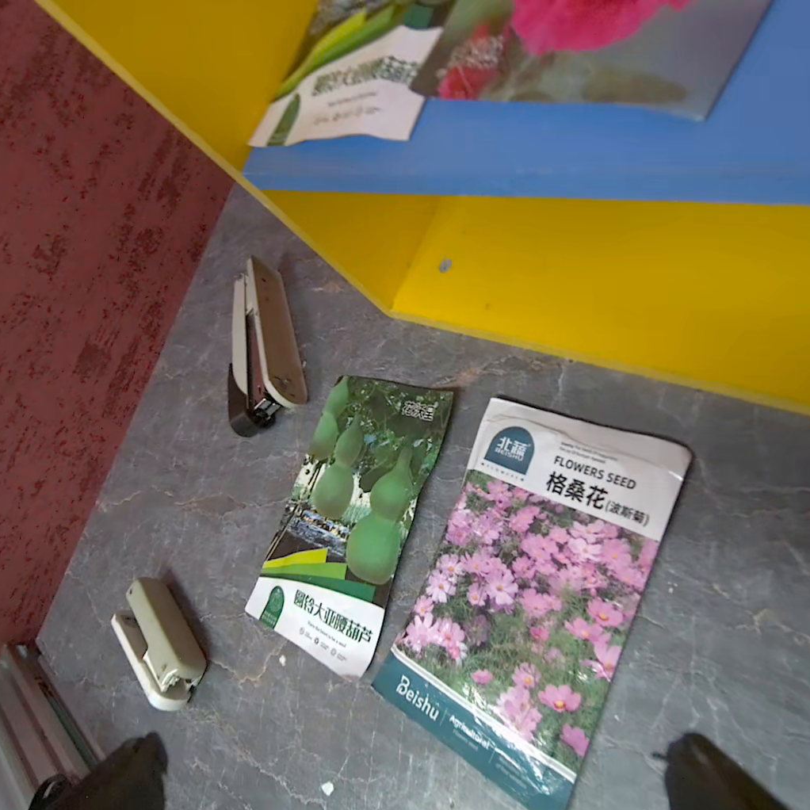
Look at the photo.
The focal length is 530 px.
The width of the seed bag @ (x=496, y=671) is 102 millimetres.
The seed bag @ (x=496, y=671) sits 267 millimetres from the camera.
